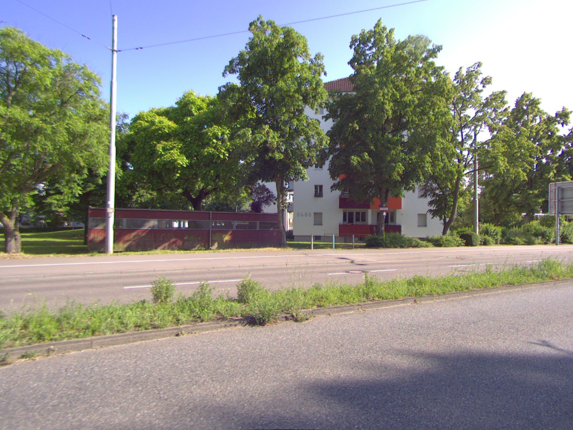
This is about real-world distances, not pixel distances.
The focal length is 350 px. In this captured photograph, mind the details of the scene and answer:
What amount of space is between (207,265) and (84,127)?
7.21 m

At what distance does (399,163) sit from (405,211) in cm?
1489

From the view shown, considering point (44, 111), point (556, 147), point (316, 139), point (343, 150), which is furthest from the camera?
point (556, 147)

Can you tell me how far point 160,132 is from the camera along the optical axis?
27.2m

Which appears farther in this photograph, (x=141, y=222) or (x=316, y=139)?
(x=141, y=222)

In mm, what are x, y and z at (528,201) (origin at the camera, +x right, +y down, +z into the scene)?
(27908, -1538, 40718)

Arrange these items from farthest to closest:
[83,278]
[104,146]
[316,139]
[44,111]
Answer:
[316,139] > [104,146] > [44,111] > [83,278]

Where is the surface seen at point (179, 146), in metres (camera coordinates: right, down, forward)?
(-7.67, -4.74, 25.33)

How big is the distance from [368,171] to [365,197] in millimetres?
5687

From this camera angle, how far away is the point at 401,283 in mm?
7300

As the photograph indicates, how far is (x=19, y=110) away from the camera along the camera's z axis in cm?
1412

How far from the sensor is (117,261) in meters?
12.1

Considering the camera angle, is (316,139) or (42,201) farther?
(42,201)

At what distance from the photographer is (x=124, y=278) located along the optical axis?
8687 millimetres

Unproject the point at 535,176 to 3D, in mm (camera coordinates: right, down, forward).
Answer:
(29321, -4365, 41596)

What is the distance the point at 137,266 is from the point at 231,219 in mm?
10542

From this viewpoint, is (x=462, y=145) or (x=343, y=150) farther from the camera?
(x=462, y=145)

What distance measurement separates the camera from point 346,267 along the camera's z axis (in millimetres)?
12403

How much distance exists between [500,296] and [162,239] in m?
16.8

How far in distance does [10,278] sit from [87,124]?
7.11m

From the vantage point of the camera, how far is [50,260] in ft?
38.7

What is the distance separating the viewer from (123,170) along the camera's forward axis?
86.3ft

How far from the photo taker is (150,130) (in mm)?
26271
